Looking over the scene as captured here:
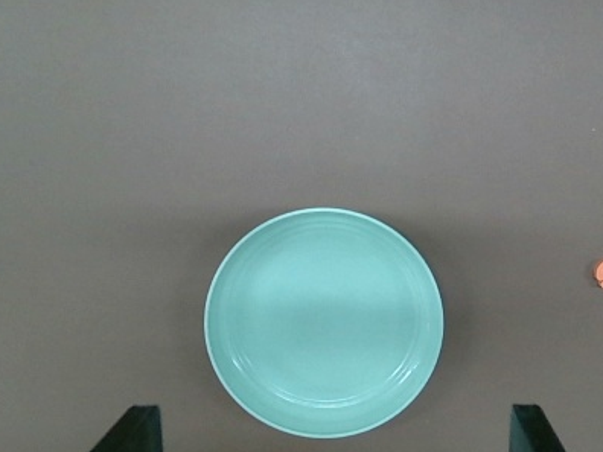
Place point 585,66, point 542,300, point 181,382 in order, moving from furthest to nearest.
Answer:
point 181,382 > point 542,300 > point 585,66

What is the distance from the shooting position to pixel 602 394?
1.672 feet

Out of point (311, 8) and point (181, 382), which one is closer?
point (311, 8)

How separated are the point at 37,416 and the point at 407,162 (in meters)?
0.397

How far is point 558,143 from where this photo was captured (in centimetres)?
47.5

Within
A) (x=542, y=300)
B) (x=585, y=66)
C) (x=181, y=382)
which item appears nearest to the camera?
(x=585, y=66)

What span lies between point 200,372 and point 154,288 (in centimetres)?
8.4

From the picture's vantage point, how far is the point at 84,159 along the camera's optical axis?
516 mm

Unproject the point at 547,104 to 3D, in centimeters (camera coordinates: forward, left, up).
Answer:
(47.1, -20.6, 10.2)

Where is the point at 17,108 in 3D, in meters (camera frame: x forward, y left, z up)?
(0.514, 0.233, 0.098)

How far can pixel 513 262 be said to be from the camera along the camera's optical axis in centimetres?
49.7

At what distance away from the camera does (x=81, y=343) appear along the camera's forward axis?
546 millimetres

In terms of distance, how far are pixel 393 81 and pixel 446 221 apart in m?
0.127

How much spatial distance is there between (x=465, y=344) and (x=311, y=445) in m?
0.166

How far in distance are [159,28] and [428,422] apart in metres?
0.412

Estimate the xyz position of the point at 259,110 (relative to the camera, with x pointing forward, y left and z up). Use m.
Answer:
(0.495, 0.034, 0.097)

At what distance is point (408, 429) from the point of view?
1.748ft

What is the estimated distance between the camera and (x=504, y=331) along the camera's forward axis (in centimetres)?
50.8

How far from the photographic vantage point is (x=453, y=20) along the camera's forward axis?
0.467 m

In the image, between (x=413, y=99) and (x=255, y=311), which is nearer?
(x=413, y=99)

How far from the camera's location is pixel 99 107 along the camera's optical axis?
1.664ft

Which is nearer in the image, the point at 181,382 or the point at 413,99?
the point at 413,99

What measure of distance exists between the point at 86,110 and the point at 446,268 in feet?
1.088
